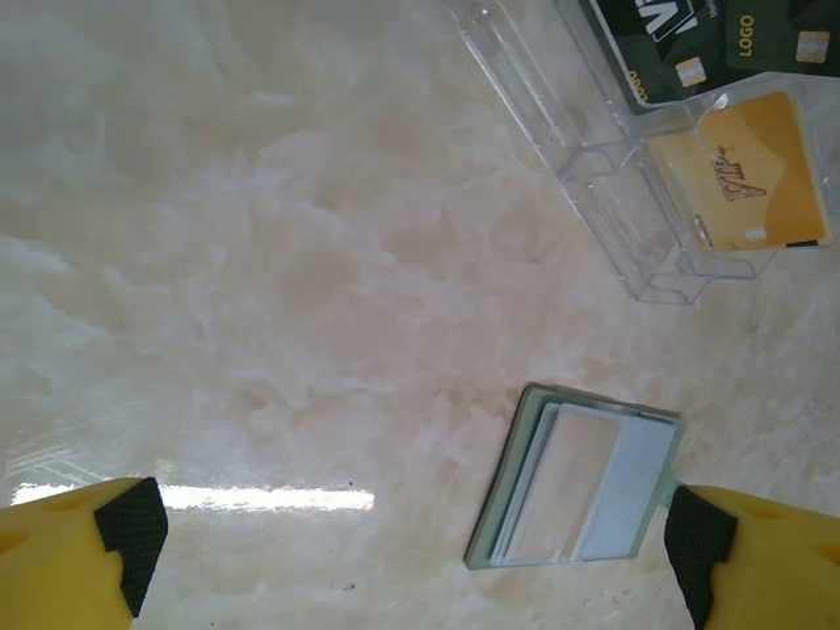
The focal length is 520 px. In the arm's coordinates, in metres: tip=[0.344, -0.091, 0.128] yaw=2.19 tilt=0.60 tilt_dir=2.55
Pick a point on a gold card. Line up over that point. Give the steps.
Gold card: at (742, 176)
Spot straight below the gripper: (243, 346)
Gap right in the image ≈ 0.208 m
Gap up in the image ≈ 0.061 m
Image right, in the arm's axes = (cos(yaw), sin(yaw)) = (cos(2.19), sin(2.19)) = (-0.580, 0.814)
Image up, in the arm's axes = (-sin(yaw), cos(yaw)) = (-0.814, -0.580)
Move = gap right × image right + gap up × image up = 0.208 × (-0.580, 0.814) + 0.061 × (-0.814, -0.580) = (-0.170, 0.134) m
Goal = tip + move = (0.344, -0.091) + (-0.170, 0.134) = (0.174, 0.043) m
Length of the move = √((-0.170)² + 0.134²) = 0.216 m
Lined up before moving (within 0.02 m)? 0.216 ≥ 0.02, so no
